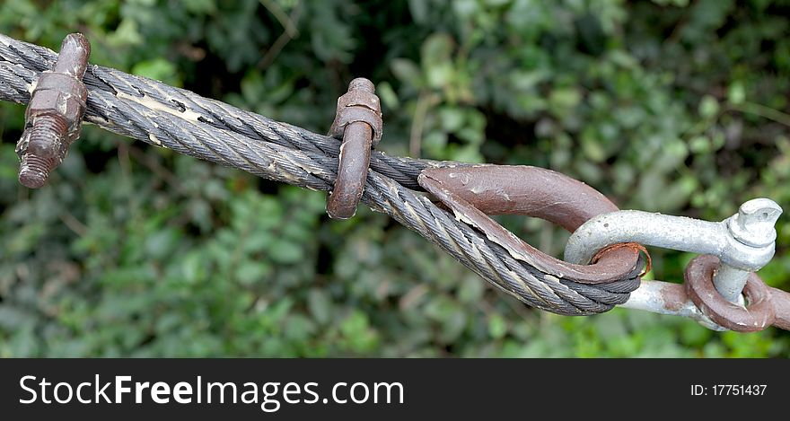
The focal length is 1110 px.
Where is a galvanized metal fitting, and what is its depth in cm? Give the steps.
Pixel: (689, 236)
Opposite edges: (566, 245), (773, 247)
Size in pixels = sqrt((773 - 566)**2 + (247 - 245)**2) = 207 px
Actual size ~ 8.5 cm
Depth = focal length * actual size / size in pixels = 1110 * 8.5 / 207 = 45.6 cm
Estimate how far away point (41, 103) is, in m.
0.451
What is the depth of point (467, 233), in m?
0.460
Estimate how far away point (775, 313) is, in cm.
48.2
